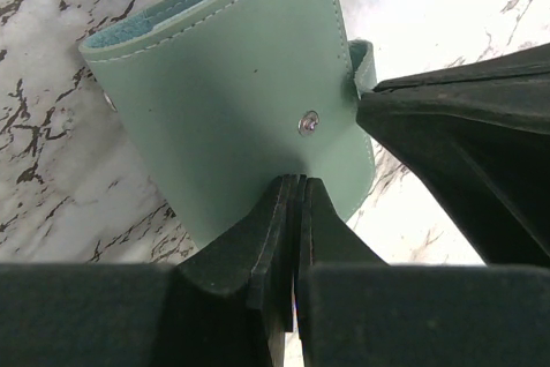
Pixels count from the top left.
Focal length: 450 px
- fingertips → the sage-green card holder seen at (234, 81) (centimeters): 4.5
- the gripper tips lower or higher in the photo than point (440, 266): higher
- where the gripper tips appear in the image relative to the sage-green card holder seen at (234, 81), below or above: below
